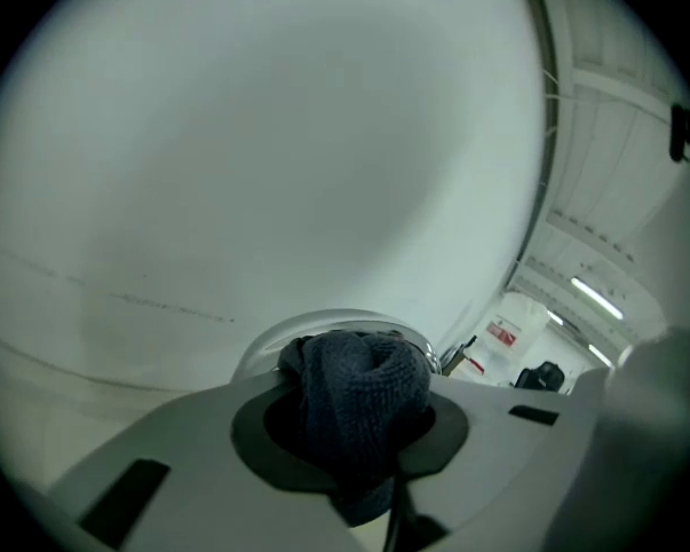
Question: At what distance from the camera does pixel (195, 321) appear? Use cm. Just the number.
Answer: 12.7

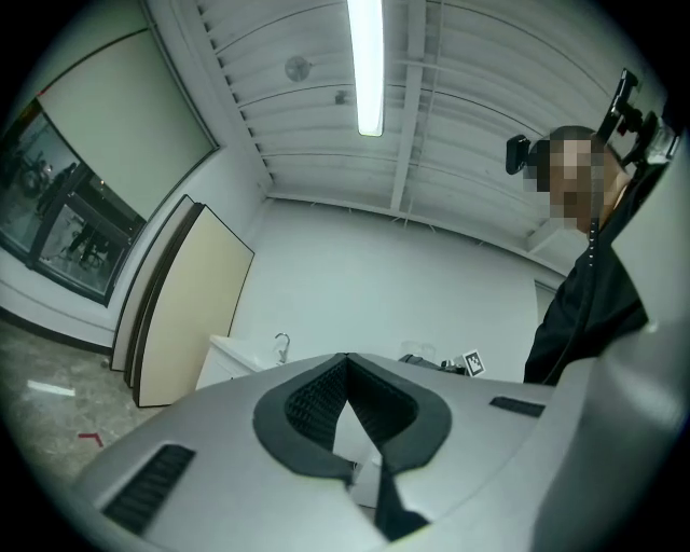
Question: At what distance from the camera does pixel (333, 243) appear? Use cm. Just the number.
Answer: 197.3

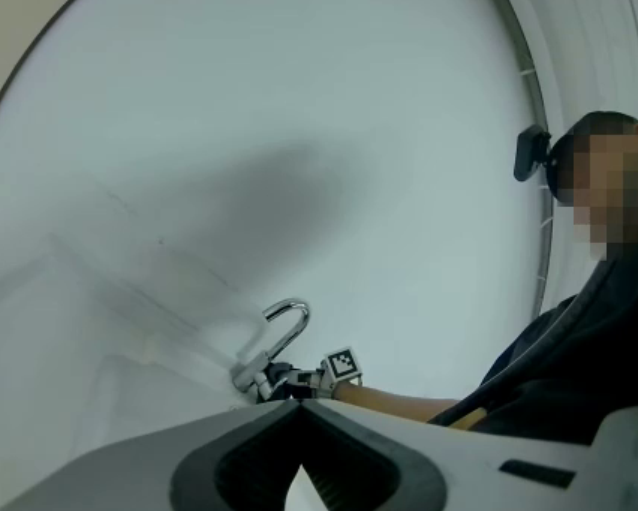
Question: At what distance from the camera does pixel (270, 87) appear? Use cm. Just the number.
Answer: 40.9

